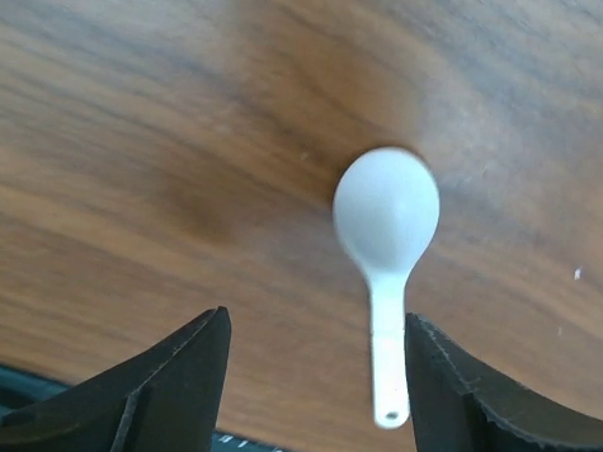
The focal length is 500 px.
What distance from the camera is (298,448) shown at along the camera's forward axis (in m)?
0.245

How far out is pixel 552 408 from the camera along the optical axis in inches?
3.02

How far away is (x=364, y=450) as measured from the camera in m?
0.243

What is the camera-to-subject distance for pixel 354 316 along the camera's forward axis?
193 millimetres

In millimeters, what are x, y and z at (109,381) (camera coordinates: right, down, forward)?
(-35, 29, 93)

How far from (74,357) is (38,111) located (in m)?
0.109

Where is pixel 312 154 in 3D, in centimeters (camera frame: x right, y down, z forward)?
(0.4, -2.2, 15.5)

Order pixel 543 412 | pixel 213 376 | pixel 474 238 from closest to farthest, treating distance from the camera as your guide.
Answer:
pixel 543 412 < pixel 213 376 < pixel 474 238

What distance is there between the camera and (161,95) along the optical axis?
147mm

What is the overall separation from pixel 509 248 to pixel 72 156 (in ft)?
0.486

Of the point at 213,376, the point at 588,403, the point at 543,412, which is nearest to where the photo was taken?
the point at 543,412

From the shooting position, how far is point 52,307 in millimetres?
196

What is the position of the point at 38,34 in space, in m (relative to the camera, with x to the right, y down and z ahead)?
(-0.070, -0.051, 0.140)

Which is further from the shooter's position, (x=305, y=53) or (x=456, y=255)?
(x=456, y=255)

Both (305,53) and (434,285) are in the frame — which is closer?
(305,53)

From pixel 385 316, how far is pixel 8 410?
16.6cm

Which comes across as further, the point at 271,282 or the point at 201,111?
the point at 271,282

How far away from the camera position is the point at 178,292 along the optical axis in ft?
0.621

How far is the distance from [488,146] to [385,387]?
4.51 inches

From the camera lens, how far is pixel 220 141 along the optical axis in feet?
0.506

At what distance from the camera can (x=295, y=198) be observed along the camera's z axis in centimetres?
16.4

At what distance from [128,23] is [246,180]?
0.179ft

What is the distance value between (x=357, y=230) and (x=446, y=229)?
0.032 m
